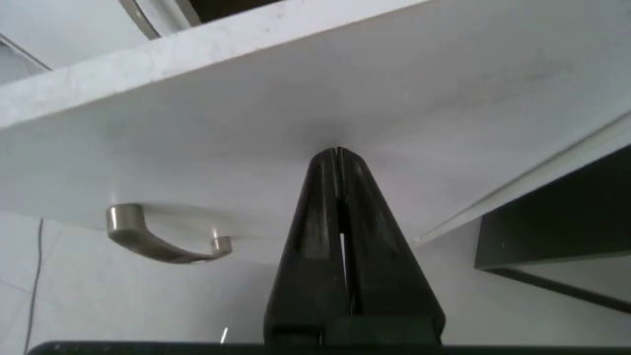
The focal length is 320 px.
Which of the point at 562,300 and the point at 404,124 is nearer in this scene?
the point at 404,124

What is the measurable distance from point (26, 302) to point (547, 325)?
1.46m

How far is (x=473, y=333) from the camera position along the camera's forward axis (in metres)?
0.76

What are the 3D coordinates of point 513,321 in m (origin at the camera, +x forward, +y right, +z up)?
(0.755, 0.477, -0.350)

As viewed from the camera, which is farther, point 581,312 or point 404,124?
point 581,312

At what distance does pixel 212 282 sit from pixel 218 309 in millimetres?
76

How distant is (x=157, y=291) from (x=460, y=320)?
2.739 feet

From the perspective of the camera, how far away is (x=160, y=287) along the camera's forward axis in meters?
0.95

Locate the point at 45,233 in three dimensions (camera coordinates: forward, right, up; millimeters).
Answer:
(1038, -866, -191)

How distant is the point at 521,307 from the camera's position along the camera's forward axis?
0.76 metres

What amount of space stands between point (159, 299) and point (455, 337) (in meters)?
0.81

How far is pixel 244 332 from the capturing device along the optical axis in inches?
34.67

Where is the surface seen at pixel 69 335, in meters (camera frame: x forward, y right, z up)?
(0.919, -0.700, -0.465)

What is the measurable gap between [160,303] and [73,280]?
0.30 metres

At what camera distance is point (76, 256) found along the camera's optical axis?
3.291 feet

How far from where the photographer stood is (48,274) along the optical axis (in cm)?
100.7

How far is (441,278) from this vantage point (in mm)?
797

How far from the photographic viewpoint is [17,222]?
1057mm

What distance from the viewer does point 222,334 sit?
2.910 feet

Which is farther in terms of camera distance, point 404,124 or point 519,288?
point 519,288

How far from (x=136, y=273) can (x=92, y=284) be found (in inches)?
5.84
